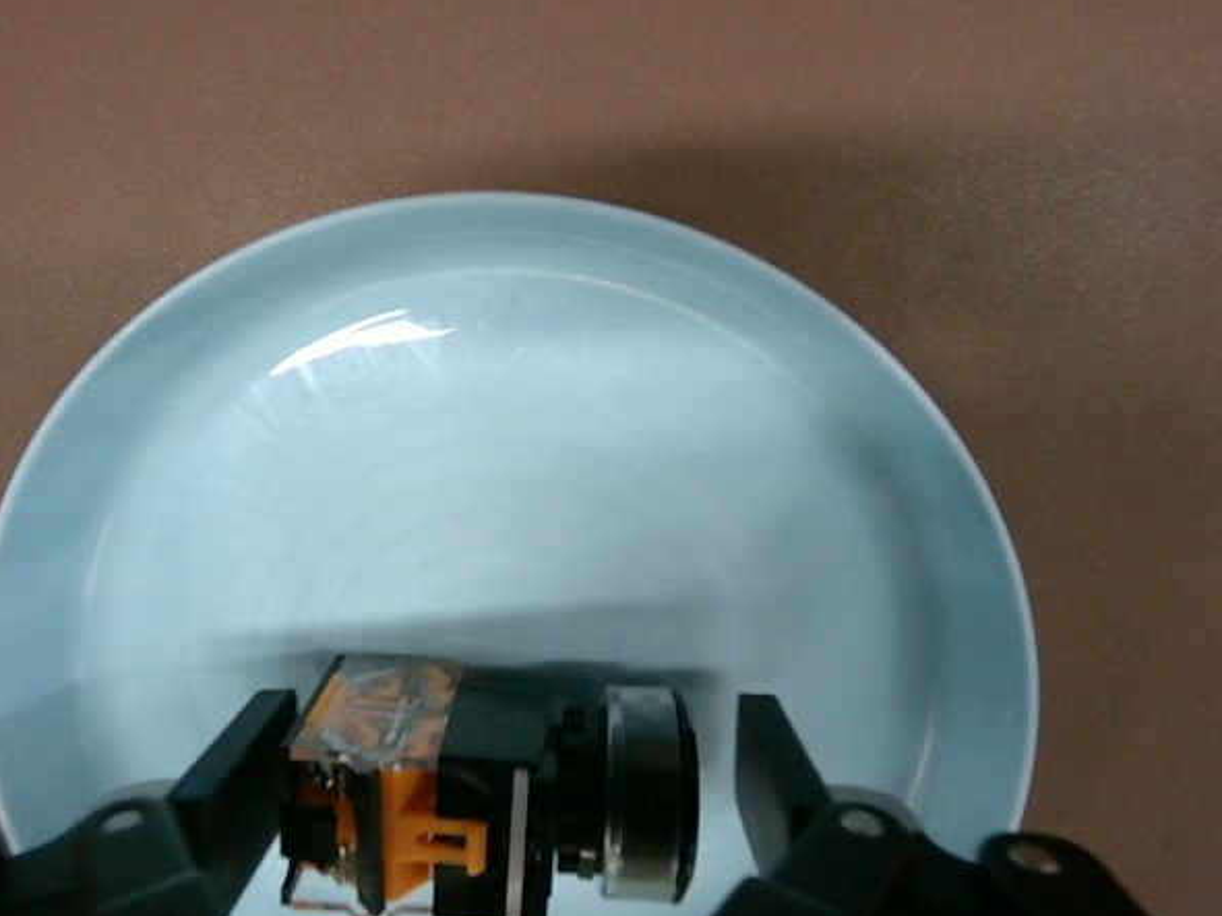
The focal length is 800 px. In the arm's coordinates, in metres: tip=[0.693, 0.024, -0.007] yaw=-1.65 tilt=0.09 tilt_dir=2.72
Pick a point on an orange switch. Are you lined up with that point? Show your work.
Orange switch: at (406, 832)
Going straight down, the gripper lands at: (516, 741)
Gap right in the image ≈ -0.013 m
Gap up in the image ≈ 0.008 m, after correcting for the viewing angle (in raw pixels, the point is below the landing spot)
Image right, in the arm's axes = (cos(yaw), sin(yaw)) = (cos(-1.65), sin(-1.65)) = (-0.079, -0.997)
Image up, in the arm's axes = (-sin(yaw), cos(yaw)) = (0.997, -0.079)
Move = gap right × image right + gap up × image up = -0.013 × (-0.079, -0.997) + 0.008 × (0.997, -0.079) = (0.009, 0.012) m
Goal = tip + move = (0.693, 0.024) + (0.009, 0.012) = (0.702, 0.036) m
Distance to move = √(0.009² + 0.012²) = 0.015 m
Lined up (within 0.02 m)? 0.015 < 0.02, so yes
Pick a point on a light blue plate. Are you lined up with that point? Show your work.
Light blue plate: at (520, 410)
Going straight down, the gripper lands at: (516, 741)
Gap right in the image ≈ 0.004 m
Gap up in the image ≈ 0.071 m
Image right, in the arm's axes = (cos(yaw), sin(yaw)) = (cos(-1.65), sin(-1.65)) = (-0.079, -0.997)
Image up, in the arm's axes = (-sin(yaw), cos(yaw)) = (0.997, -0.079)
Move = gap right × image right + gap up × image up = 0.004 × (-0.079, -0.997) + 0.071 × (0.997, -0.079) = (0.070, -0.010) m
Goal = tip + move = (0.693, 0.024) + (0.070, -0.010) = (0.763, 0.014) m
Distance to move = √(0.070² + (-0.010)²) = 0.071 m
Lined up (within 0.02 m)? 0.071 ≥ 0.02, so no
